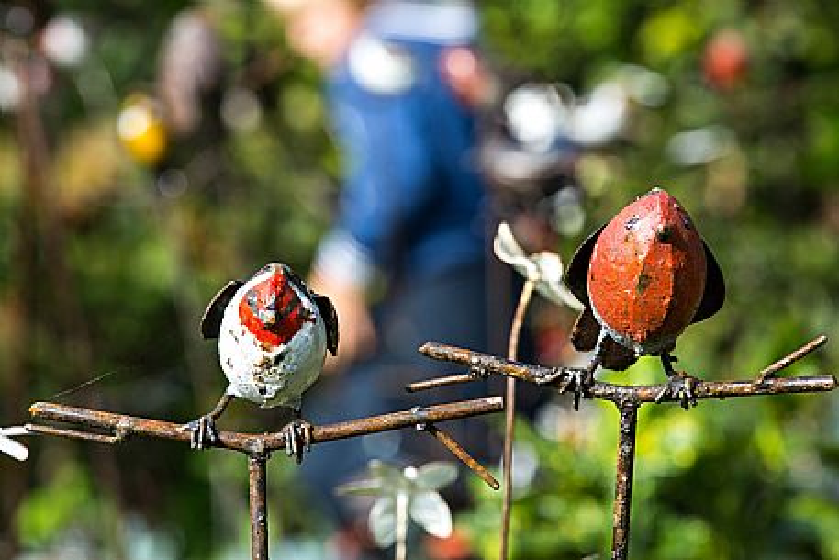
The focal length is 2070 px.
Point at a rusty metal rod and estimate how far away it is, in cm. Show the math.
Location: (250, 437)
Edges: (26, 426), (500, 408)
Span in the image = √((500 - 26)² + (426 - 408)²) = 474 px
Physical span ≈ 25.2 cm
Depth = focal length × physical span / span in the image = 2070 × 25.2 / 474 = 110.1 cm
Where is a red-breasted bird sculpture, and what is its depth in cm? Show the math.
Location: (643, 289)
Edges: (575, 404), (665, 191)
Span in the image = √((665 - 575)² + (404 - 191)²) = 231 px
Physical span ≈ 12.2 cm
Depth = focal length × physical span / span in the image = 2070 × 12.2 / 231 = 109.3 cm
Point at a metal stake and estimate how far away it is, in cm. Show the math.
Location: (257, 507)
Edges: (257, 454), (259, 559)
Span in the image = √((259 - 257)² + (559 - 454)²) = 105 px
Physical span ≈ 5.6 cm
Depth = focal length × physical span / span in the image = 2070 × 5.6 / 105 = 110.4 cm
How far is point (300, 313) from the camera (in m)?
1.109
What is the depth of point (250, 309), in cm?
110.7
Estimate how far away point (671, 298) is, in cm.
108.7
